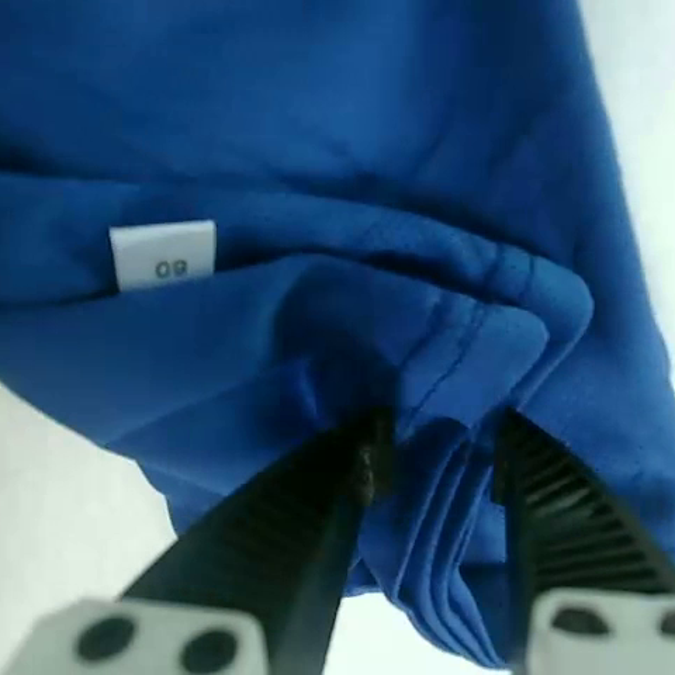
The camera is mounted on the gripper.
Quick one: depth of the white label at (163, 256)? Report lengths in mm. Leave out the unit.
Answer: 127
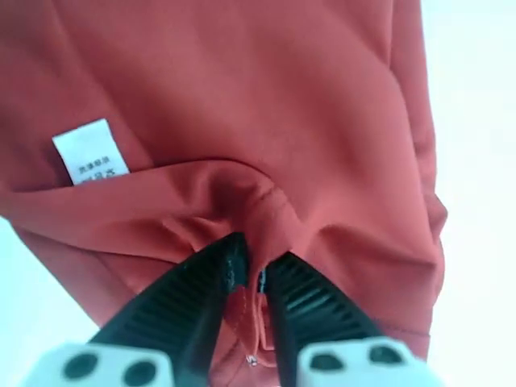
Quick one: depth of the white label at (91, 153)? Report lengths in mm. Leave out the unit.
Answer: 127
